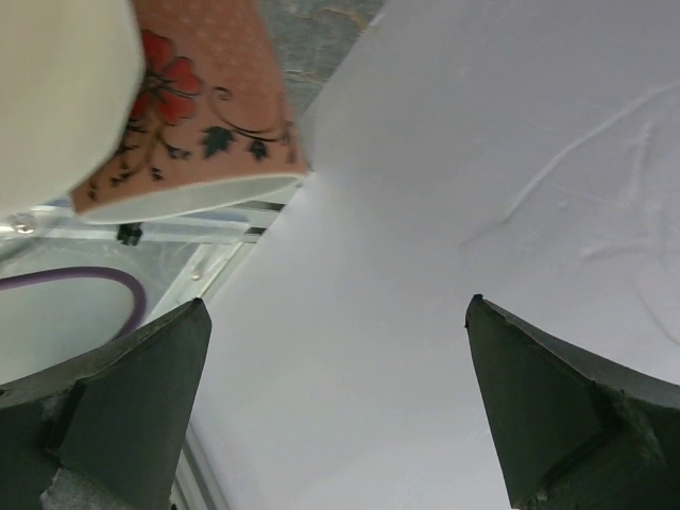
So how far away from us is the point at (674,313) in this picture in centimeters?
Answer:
23.2
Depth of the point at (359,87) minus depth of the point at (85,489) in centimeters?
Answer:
27.3
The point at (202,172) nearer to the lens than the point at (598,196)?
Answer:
yes
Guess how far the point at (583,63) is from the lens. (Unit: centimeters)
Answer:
25.7
